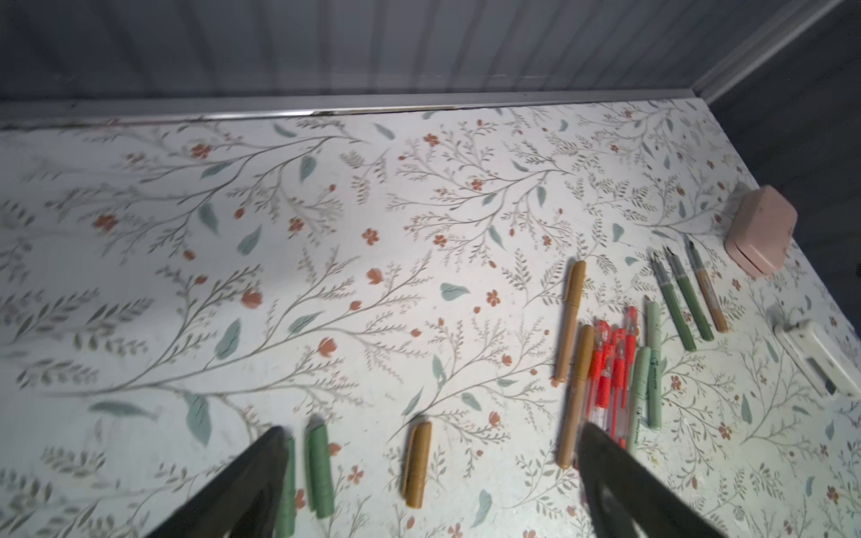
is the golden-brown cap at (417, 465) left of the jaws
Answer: Yep
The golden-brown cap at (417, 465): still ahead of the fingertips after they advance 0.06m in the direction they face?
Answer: Yep
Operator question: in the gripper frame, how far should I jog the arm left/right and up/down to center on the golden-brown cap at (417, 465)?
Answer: Left: 0.010m, then down: 0.152m
